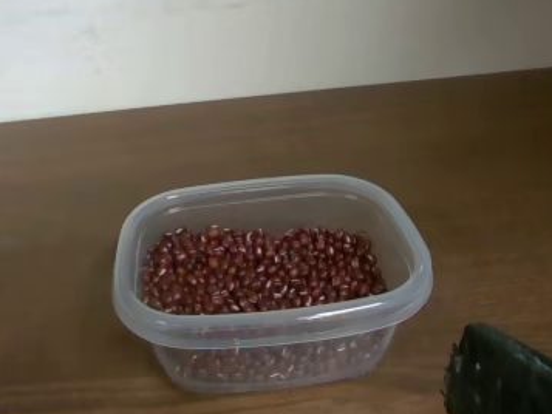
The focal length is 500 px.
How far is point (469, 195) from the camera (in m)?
0.418
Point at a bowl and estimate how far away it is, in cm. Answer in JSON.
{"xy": [237, 352], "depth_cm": 24.0}
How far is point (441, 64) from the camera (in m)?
0.636
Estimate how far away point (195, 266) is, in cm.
28.7
